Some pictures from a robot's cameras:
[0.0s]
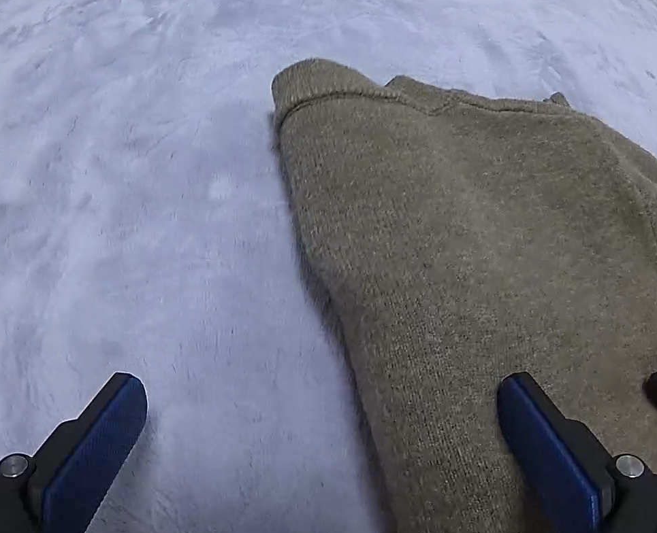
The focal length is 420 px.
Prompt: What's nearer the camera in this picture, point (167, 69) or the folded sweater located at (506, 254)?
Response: the folded sweater located at (506, 254)

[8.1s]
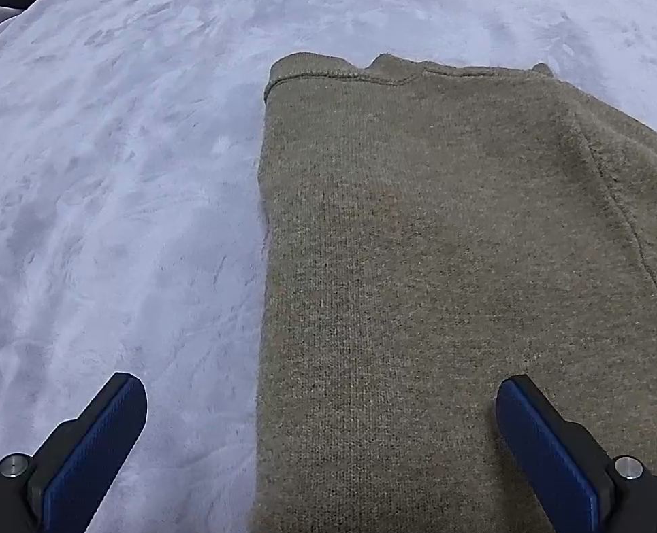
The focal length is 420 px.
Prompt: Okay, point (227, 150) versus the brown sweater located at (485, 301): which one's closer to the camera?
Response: the brown sweater located at (485, 301)

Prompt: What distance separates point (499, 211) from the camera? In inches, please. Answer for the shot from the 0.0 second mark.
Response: 6.2 inches

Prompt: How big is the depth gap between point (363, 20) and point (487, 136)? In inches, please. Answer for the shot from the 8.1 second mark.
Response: 3.8 inches

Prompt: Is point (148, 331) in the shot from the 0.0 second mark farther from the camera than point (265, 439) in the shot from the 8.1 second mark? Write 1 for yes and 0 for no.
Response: 1

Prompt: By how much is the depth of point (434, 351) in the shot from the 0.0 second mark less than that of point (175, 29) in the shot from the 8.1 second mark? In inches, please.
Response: 7.3 inches

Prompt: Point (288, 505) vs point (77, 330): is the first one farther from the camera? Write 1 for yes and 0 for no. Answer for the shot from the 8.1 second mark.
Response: 0

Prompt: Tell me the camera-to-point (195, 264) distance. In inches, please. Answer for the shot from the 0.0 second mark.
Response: 6.2 inches

